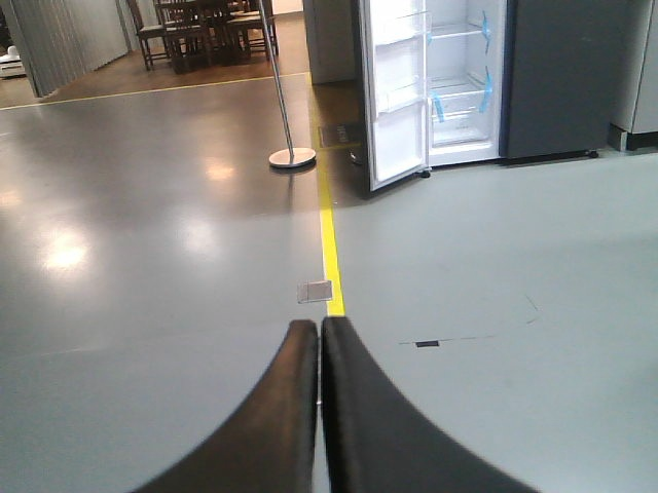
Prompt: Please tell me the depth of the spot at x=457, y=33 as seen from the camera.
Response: About 104.2 in from the camera.

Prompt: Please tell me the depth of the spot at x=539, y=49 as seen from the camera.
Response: About 86.9 in from the camera.

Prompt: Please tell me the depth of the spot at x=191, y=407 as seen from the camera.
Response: About 52.2 in from the camera.

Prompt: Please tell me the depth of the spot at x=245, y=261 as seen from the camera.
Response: About 77.4 in from the camera.

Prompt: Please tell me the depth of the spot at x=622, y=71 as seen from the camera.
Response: About 93.3 in from the camera.

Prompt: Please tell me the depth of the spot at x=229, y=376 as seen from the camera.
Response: About 55.5 in from the camera.

